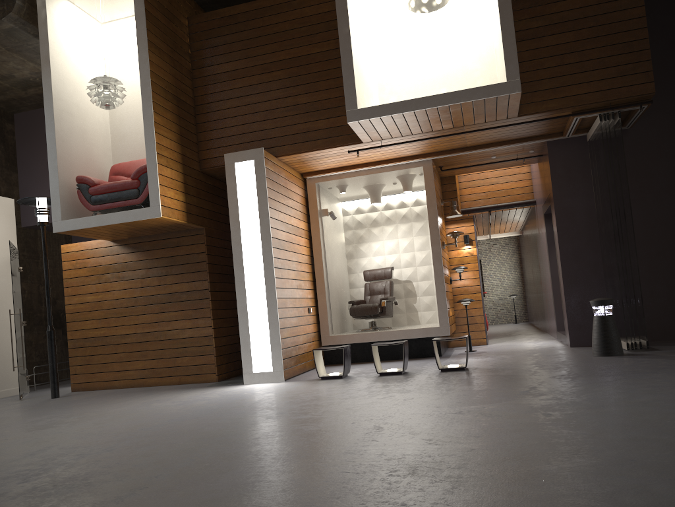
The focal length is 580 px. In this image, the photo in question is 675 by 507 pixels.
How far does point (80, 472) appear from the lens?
3.60m

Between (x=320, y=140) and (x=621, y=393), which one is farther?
(x=320, y=140)

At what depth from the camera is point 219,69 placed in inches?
332

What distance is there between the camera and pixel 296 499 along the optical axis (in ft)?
8.74

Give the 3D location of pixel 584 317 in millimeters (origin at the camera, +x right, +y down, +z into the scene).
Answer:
(3563, 506, 8428)

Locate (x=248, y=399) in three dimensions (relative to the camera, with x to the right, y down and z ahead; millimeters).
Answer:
(-945, 1239, 6226)

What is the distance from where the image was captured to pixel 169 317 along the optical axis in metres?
8.54

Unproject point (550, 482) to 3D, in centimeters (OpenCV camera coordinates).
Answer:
(93, 87, 255)

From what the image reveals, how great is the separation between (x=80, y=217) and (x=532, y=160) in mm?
7201

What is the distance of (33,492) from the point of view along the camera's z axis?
127 inches

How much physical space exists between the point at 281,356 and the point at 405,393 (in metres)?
2.45

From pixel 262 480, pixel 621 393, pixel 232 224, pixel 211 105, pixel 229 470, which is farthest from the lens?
pixel 211 105

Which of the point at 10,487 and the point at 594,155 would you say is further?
the point at 594,155

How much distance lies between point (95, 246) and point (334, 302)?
12.6ft

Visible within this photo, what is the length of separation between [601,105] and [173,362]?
6702 millimetres

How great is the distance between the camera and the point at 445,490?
2591mm

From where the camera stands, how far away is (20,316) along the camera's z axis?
28.0 feet

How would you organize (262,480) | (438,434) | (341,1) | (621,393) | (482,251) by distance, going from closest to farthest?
(262,480) → (438,434) → (621,393) → (341,1) → (482,251)

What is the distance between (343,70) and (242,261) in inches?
107

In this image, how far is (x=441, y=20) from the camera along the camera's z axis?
843cm

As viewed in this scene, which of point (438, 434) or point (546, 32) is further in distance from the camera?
point (546, 32)

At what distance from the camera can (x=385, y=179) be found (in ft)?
31.4

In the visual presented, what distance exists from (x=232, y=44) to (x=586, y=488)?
777 centimetres
